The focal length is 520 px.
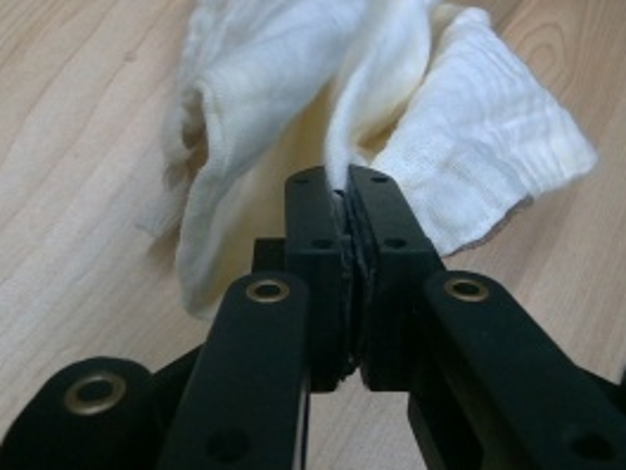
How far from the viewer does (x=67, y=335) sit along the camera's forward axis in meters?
0.132

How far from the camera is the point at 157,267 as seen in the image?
0.472 feet

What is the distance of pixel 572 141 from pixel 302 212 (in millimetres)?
98

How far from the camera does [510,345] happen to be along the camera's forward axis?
0.064 meters

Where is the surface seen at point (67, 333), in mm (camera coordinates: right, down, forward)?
(-64, 26, 133)

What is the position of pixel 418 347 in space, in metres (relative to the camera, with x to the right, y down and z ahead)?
(0.016, 0.017, 0.079)

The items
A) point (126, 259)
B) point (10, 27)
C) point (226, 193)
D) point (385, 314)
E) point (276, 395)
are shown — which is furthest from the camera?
point (10, 27)

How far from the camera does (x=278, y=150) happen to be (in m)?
0.120

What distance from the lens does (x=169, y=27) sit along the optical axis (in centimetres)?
17.7

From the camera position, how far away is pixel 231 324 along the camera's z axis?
2.69 inches

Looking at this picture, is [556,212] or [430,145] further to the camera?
[556,212]

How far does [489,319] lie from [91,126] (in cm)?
13.4

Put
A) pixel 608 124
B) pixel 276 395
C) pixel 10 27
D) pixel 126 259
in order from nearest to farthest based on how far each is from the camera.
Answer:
pixel 276 395
pixel 126 259
pixel 10 27
pixel 608 124

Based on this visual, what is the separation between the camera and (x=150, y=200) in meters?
0.151

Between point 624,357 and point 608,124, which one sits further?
point 608,124

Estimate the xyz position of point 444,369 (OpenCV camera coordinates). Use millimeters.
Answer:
(17, 17, 68)

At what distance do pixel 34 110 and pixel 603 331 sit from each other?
190mm

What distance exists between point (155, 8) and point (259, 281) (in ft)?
0.467

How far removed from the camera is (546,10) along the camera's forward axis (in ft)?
0.720

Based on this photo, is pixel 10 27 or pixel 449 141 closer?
pixel 449 141

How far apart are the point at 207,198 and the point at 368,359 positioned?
51 mm

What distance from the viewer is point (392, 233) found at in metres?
0.084

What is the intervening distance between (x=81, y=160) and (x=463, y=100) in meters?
0.111
